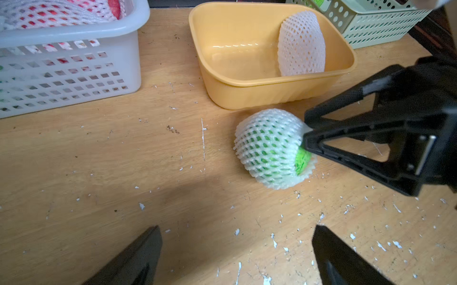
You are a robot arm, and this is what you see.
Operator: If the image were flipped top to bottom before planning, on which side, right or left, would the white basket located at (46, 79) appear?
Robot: left
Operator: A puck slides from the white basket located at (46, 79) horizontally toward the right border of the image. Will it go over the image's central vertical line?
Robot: yes
